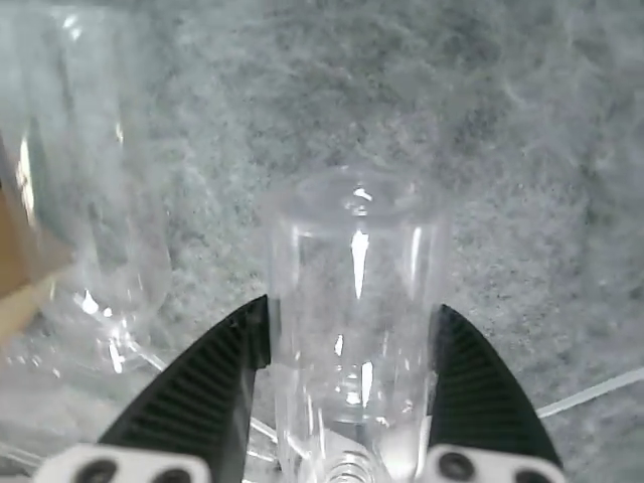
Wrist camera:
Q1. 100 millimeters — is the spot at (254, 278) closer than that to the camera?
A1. no

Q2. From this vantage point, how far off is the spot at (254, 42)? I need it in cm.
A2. 14.3 centimeters.

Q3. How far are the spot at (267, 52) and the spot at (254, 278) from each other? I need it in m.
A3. The distance is about 0.077 meters.

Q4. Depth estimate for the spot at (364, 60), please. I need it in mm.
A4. Approximately 141 millimeters.

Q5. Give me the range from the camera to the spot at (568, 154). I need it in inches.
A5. Estimated at 5.6 inches.

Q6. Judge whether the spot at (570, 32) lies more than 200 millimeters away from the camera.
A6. no

